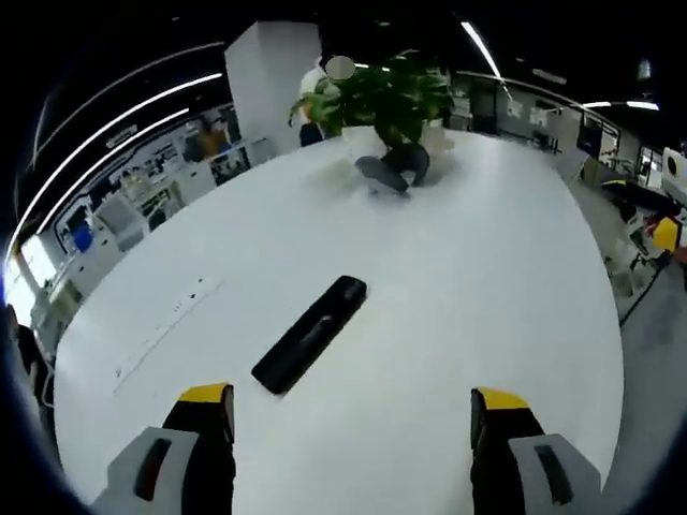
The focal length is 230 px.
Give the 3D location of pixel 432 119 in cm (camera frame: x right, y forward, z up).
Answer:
(17.3, 40.2, 34.9)

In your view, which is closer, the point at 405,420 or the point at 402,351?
the point at 405,420

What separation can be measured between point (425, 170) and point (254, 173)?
2.067 feet

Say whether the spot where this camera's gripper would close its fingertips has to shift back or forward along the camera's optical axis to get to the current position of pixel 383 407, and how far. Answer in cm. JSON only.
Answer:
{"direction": "forward", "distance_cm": 4.4}

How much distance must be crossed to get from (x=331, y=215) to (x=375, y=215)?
0.081 metres

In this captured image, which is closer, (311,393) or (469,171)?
(311,393)

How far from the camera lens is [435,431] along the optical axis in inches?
5.71

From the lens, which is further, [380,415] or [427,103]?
[427,103]

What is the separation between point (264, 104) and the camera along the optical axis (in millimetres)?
2078

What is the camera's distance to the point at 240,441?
0.147 m

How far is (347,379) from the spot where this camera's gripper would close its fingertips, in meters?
0.081

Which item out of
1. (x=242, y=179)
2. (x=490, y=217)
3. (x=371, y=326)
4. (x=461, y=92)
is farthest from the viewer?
(x=461, y=92)

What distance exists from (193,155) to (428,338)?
322.6 centimetres

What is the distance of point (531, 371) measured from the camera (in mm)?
160

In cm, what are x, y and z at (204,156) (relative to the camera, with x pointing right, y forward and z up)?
(-183.7, 203.6, 145.1)

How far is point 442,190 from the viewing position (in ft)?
1.444

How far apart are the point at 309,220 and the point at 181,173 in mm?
2277

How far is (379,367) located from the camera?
196 millimetres

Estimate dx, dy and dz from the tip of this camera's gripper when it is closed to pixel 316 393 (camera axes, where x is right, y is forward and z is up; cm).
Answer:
(-3.3, 5.9, -5.7)

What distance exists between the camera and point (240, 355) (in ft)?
0.711

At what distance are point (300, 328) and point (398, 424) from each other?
0.133m

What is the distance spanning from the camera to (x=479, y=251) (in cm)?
29.1

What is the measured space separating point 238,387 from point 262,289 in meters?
0.138

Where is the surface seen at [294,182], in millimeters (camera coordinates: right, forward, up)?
(-164, 566, 250)

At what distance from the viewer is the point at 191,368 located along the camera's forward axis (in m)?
0.204

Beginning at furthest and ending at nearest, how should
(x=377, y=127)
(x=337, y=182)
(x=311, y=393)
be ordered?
(x=337, y=182) → (x=377, y=127) → (x=311, y=393)

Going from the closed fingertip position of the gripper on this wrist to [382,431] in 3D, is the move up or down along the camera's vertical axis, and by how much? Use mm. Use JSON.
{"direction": "down", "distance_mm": 78}
